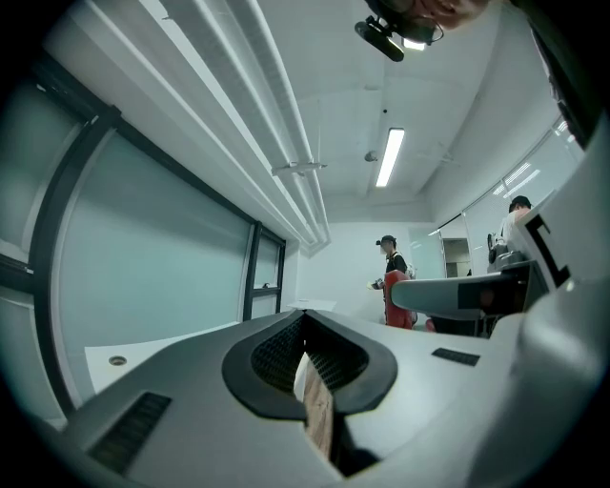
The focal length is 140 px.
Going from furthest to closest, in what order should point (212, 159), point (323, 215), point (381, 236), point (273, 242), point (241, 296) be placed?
point (381, 236) → point (273, 242) → point (323, 215) → point (241, 296) → point (212, 159)

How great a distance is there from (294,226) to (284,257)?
0.591 metres

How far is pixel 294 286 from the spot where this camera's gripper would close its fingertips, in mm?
2383

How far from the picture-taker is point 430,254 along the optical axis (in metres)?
2.789

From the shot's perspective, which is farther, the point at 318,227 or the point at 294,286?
the point at 318,227

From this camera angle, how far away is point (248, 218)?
1.594 m

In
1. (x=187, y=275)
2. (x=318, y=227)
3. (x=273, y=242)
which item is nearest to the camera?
(x=187, y=275)

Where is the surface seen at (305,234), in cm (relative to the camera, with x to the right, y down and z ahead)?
(3.0, -15.7, 290.7)

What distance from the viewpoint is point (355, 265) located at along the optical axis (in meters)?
3.148

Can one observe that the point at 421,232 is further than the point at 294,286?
Yes

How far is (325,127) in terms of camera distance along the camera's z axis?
1867 millimetres

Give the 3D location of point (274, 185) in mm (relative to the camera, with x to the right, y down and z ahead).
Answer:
(-301, -577, 1379)

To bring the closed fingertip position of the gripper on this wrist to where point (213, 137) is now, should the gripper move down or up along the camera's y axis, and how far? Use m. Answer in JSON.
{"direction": "up", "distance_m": 0.722}

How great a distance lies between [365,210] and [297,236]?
210.8 cm

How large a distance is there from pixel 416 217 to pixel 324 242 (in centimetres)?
245.4

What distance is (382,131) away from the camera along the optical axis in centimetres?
180.3

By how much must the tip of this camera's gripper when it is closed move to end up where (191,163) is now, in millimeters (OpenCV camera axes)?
(-758, -582, 635)

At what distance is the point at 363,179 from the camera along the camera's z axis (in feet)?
9.219

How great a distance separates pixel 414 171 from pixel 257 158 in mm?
3380

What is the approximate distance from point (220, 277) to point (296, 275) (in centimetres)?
137.3

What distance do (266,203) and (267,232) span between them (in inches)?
24.76

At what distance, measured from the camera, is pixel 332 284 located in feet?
10.316

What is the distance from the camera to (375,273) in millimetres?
2990

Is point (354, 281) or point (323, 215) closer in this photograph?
point (323, 215)

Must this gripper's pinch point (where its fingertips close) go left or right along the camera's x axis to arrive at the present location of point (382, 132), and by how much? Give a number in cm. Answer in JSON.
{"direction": "right", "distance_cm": 126.9}

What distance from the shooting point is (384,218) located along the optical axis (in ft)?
10.834

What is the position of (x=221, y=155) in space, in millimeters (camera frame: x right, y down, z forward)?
(-545, -577, 797)
